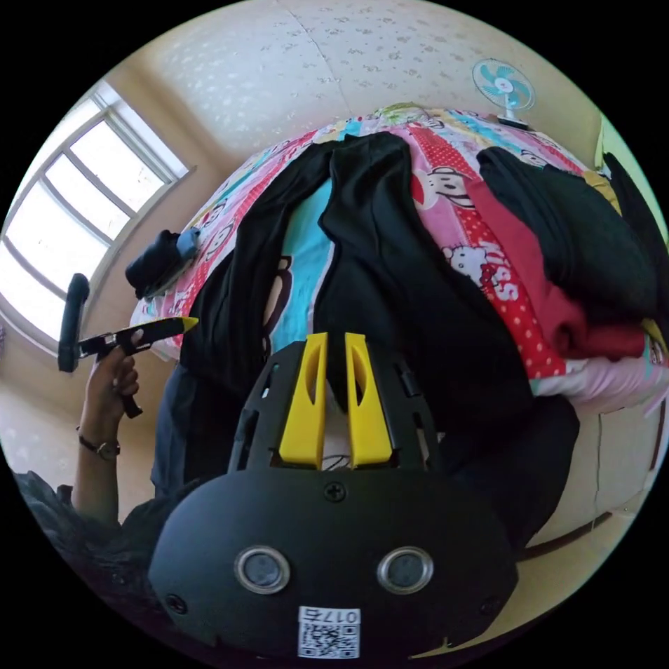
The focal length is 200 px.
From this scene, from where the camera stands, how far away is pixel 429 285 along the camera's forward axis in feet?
0.695

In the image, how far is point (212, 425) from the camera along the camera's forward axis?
0.291m

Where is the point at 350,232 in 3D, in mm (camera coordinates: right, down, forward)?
(25, -164, 293)

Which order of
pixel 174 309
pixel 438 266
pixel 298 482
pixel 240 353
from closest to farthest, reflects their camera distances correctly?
pixel 298 482 < pixel 438 266 < pixel 240 353 < pixel 174 309

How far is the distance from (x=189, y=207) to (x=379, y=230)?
1.796 metres

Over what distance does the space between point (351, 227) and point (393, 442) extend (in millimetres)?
319

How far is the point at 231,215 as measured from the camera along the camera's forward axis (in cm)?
60.3

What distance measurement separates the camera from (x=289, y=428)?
6.6 cm

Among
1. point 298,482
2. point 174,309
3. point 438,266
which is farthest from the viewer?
point 174,309

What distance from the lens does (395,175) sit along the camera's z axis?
344 millimetres

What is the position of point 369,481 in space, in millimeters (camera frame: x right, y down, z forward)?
(10, 41, 45)

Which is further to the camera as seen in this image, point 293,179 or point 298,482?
point 293,179

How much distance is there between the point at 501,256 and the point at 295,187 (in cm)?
52.2

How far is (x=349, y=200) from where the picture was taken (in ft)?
1.128

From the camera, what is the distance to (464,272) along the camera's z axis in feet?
0.677

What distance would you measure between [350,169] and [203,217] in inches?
31.73

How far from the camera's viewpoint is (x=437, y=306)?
0.662ft

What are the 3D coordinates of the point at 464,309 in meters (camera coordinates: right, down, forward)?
(0.142, -0.028, 0.187)

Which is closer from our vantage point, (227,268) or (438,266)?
(438,266)

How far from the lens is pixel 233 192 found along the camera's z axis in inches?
30.00

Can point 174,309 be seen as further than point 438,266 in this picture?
Yes

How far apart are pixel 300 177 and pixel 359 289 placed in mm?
514

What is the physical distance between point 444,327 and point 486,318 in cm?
5.1
